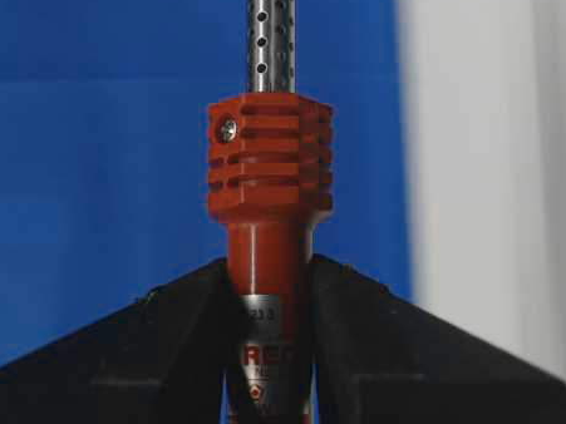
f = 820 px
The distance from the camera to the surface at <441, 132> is 0.27 m.
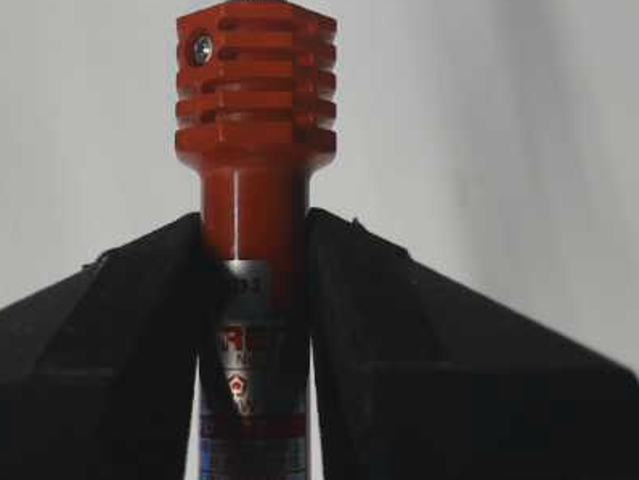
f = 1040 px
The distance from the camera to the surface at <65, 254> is 0.24 m.
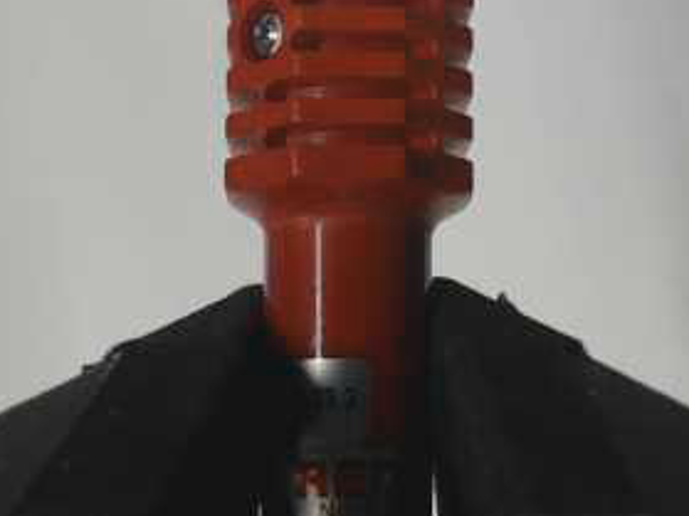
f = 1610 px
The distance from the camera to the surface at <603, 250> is 0.26 m.
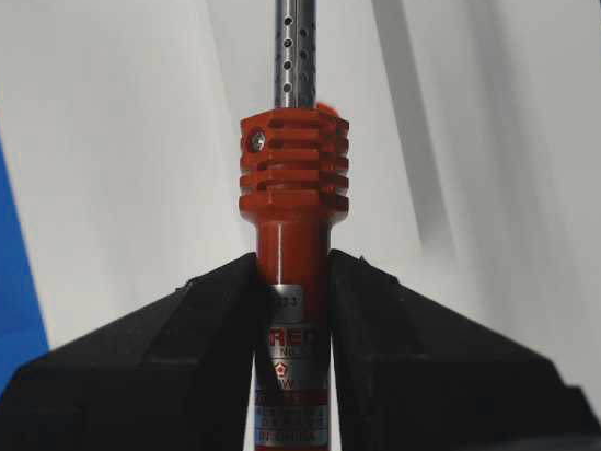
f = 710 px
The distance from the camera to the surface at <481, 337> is 0.09 m.
